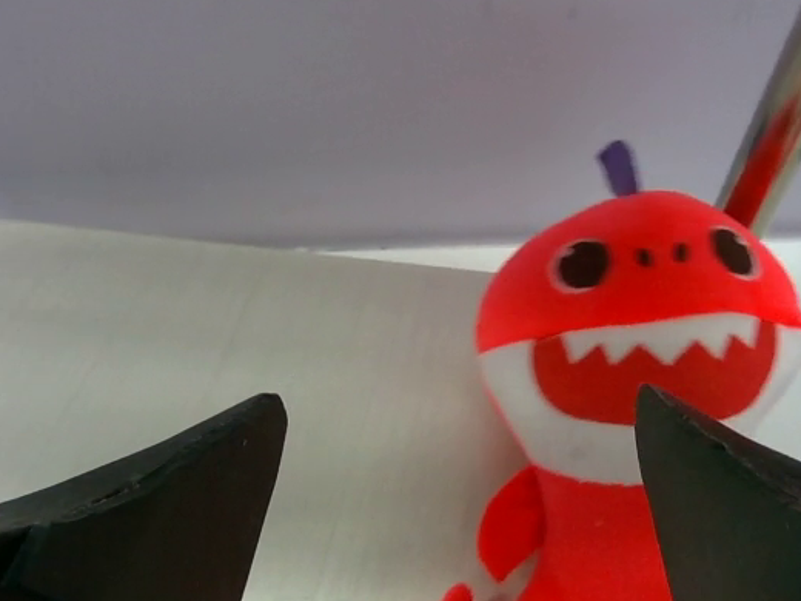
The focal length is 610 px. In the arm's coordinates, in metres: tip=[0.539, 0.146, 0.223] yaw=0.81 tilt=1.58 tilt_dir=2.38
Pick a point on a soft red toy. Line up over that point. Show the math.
Soft red toy: pixel (559, 344)
Spot straight below the gripper: (469, 575)
Offset right in the picture ~ 0.032 m
Offset up in the picture ~ 0.046 m
Picture right, in the arm's axes = (cos(yaw), sin(yaw)) = (cos(0.81), sin(0.81)) = (0.689, 0.724)
Picture up, in the arm's axes = (-sin(yaw), cos(yaw)) = (-0.724, 0.689)
Move = offset right * picture right + offset up * picture up = 0.032 * (0.689, 0.724) + 0.046 * (-0.724, 0.689) = (-0.011, 0.055) m
Goal = tip + move = (0.539, 0.146) + (-0.011, 0.055) = (0.528, 0.201) m
Distance to move = sqrt((-0.011)**2 + 0.055**2) = 0.056 m
Lined up to begin with (within 0.02 m)? 0.056 >= 0.02, so no
